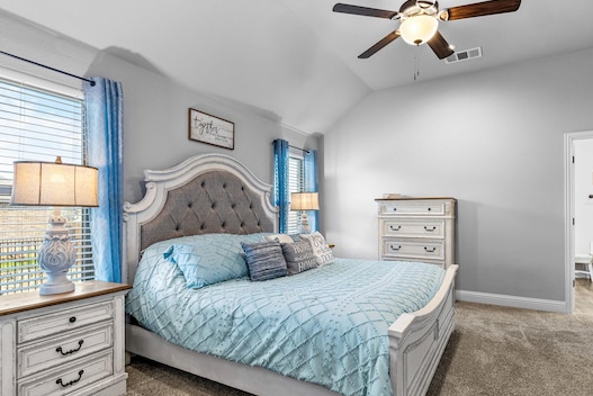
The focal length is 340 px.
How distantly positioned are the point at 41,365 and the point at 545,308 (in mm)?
4490

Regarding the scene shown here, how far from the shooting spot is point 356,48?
12.0 ft

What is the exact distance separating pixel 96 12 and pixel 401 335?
264 cm

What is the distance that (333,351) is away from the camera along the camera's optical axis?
158 centimetres

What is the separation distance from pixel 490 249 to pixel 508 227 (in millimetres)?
323

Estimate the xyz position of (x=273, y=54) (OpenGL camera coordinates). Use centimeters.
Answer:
(-21, 140, -342)

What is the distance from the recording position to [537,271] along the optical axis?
3733mm

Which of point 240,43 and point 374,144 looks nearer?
point 240,43

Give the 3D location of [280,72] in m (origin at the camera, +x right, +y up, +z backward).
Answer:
(-0.16, 1.32, -3.69)

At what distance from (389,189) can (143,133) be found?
10.3 feet

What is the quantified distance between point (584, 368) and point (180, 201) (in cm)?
332

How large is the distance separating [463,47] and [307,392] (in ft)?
11.8

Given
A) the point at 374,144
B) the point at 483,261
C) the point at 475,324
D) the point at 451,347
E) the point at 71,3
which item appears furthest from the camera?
the point at 374,144

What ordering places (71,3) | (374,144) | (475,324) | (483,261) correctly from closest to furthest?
(71,3)
(475,324)
(483,261)
(374,144)

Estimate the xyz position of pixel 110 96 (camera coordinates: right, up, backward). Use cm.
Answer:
(-131, 72, -253)

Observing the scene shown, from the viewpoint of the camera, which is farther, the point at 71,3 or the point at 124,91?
the point at 124,91

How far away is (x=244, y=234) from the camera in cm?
361

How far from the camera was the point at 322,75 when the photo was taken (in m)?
4.09

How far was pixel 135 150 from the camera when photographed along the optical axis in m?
2.83

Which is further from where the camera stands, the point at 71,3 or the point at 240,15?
the point at 240,15

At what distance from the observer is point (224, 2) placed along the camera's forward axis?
269cm

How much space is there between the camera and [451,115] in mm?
4272

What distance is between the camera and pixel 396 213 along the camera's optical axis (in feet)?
13.8
